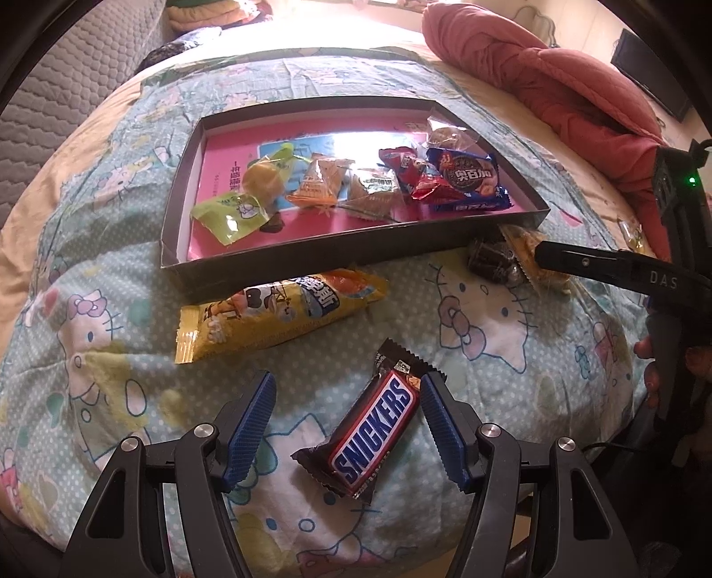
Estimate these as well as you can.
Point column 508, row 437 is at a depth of 7.0 centimeters.
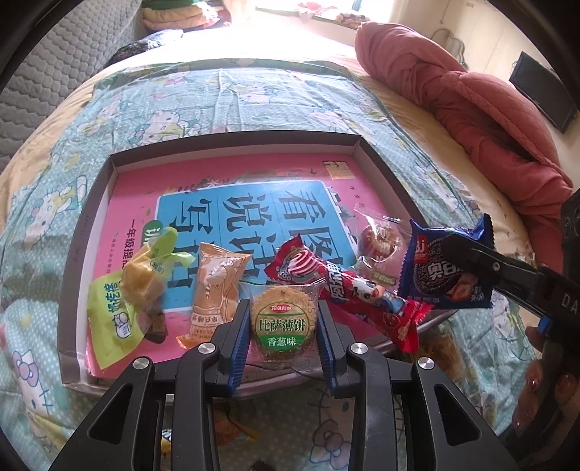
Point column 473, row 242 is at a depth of 9.7 centimeters.
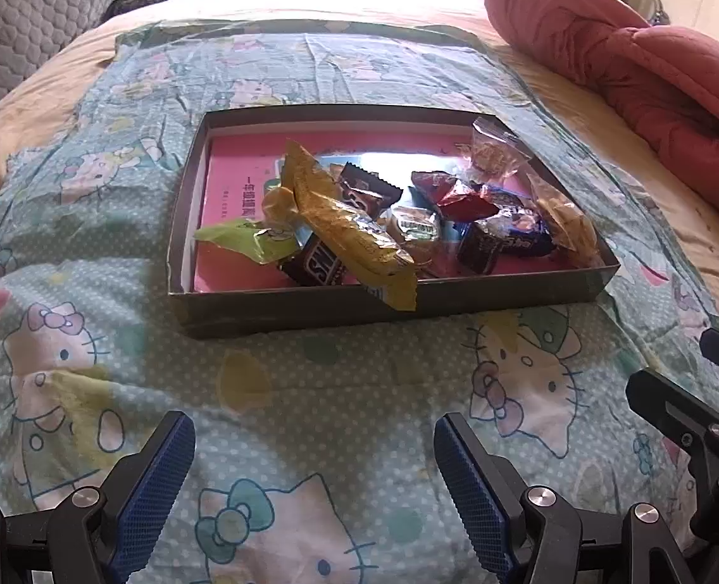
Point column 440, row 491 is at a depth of 16.7 centimeters.
